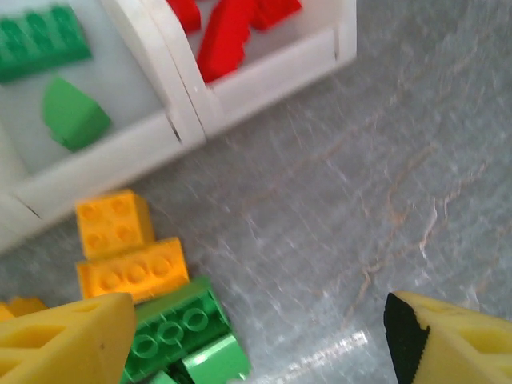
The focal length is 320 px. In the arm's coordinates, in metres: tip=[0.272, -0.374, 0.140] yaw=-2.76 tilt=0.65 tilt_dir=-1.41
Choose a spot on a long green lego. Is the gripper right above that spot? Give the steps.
Long green lego: at (171, 328)
Where the gripper would land: (228, 277)
Error right in the picture: about -0.035 m
Error up in the picture: about -0.027 m
Picture right, in the arm's axes = (cos(yaw), sin(yaw)) = (cos(-2.76), sin(-2.76)) = (-0.928, -0.372)
Picture up, in the arm's axes = (-sin(yaw), cos(yaw)) = (0.372, -0.928)
Move = error right * picture right + error up * picture up = -0.035 * (-0.928, -0.372) + (-0.027) * (0.372, -0.928) = (0.022, 0.038) m
Goal = tip + move = (0.272, -0.374) + (0.022, 0.038) = (0.294, -0.336) m
Distance to move = sqrt(0.022^2 + 0.038^2) = 0.044 m
Lined up (within 0.02 m)? 0.044 >= 0.02, so no
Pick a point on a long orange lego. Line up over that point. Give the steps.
Long orange lego: at (132, 272)
Where the gripper would land: (228, 277)
Error right in the picture: about -0.062 m
Error up in the picture: about 0.004 m
Picture right, in the arm's axes = (cos(yaw), sin(yaw)) = (cos(-2.76), sin(-2.76)) = (-0.928, -0.372)
Picture up, in the arm's axes = (-sin(yaw), cos(yaw)) = (0.372, -0.928)
Move = error right * picture right + error up * picture up = -0.062 * (-0.928, -0.372) + 0.004 * (0.372, -0.928) = (0.059, 0.019) m
Goal = tip + move = (0.272, -0.374) + (0.059, 0.019) = (0.331, -0.355) m
Distance to move = sqrt(0.059^2 + 0.019^2) = 0.062 m
Lined up before the move (within 0.02 m)? 0.062 >= 0.02, so no
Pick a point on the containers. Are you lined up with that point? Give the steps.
Containers: at (264, 75)
Where the gripper would land: (228, 277)
Error right in the picture: about 0.019 m
Error up in the picture: about 0.127 m
Picture right, in the arm's axes = (cos(yaw), sin(yaw)) = (cos(-2.76), sin(-2.76)) = (-0.928, -0.372)
Picture up, in the arm's axes = (-sin(yaw), cos(yaw)) = (0.372, -0.928)
Move = error right * picture right + error up * picture up = 0.019 * (-0.928, -0.372) + 0.127 * (0.372, -0.928) = (0.030, -0.125) m
Goal = tip + move = (0.272, -0.374) + (0.030, -0.125) = (0.302, -0.499) m
Distance to move = sqrt(0.030^2 + (-0.125)^2) = 0.129 m
Lined up (within 0.02 m)? 0.129 >= 0.02, so no
